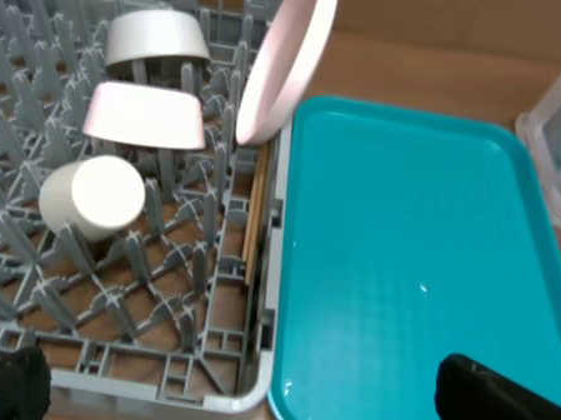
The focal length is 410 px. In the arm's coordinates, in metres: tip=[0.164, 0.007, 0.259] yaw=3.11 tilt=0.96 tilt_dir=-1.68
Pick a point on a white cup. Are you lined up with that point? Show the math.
White cup: pixel (91, 194)
Spot straight below the gripper: (212, 419)
Gap right in the image ≈ -0.097 m
Gap up in the image ≈ 0.150 m
Image right, in the arm's axes = (cos(yaw), sin(yaw)) = (cos(3.11), sin(3.11)) = (-1.000, 0.032)
Image up, in the arm's axes = (-sin(yaw), cos(yaw)) = (-0.032, -1.000)
Move = gap right · image right + gap up · image up = -0.097 · (-1.000, 0.032) + 0.150 · (-0.032, -1.000) = (0.092, -0.153) m
Goal = tip + move = (0.164, 0.007) + (0.092, -0.153) = (0.256, -0.146) m
Length of the move = √(0.092² + (-0.153)²) = 0.179 m
Lined up (within 0.02 m)? 0.179 ≥ 0.02, so no
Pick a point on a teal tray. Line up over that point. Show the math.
Teal tray: pixel (425, 279)
Spot straight below the gripper: (212, 419)
Gap right in the image ≈ 0.216 m
Gap up in the image ≈ 0.138 m
Image right, in the arm's axes = (cos(yaw), sin(yaw)) = (cos(3.11), sin(3.11)) = (-1.000, 0.032)
Image up, in the arm's axes = (-sin(yaw), cos(yaw)) = (-0.032, -1.000)
Move = gap right · image right + gap up · image up = 0.216 · (-1.000, 0.032) + 0.138 · (-0.032, -1.000) = (-0.220, -0.131) m
Goal = tip + move = (0.164, 0.007) + (-0.220, -0.131) = (-0.056, -0.124) m
Length of the move = √((-0.220)² + (-0.131)²) = 0.256 m
Lined up before the move (within 0.02 m)? 0.256 ≥ 0.02, so no
